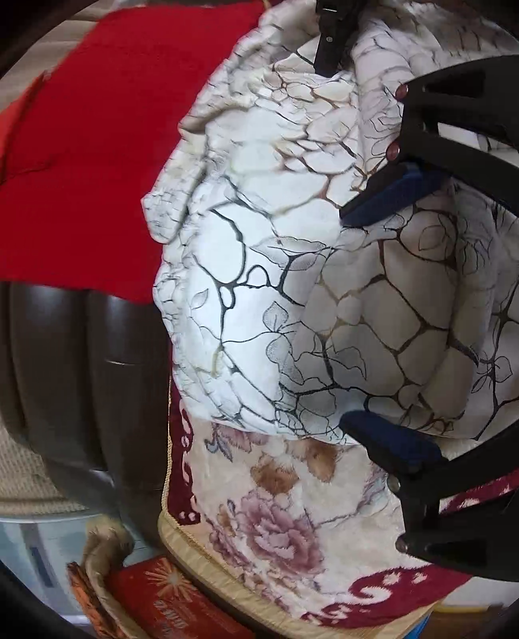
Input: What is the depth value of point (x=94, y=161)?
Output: 0.279 m
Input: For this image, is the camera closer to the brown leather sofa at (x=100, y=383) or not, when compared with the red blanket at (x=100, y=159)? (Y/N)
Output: N
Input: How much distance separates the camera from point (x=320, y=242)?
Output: 0.136 m
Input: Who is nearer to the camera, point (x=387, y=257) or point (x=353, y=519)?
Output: Point (x=387, y=257)
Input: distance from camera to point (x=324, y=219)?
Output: 0.137 m
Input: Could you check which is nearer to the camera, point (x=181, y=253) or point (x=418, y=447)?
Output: Point (x=418, y=447)
